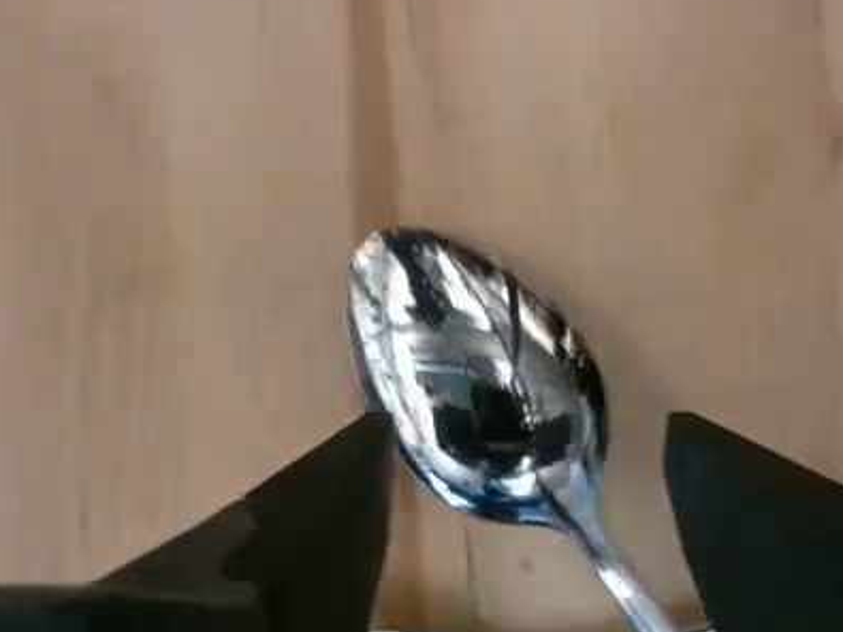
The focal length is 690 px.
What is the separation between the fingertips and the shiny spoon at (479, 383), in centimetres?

That's about 2.2 centimeters.

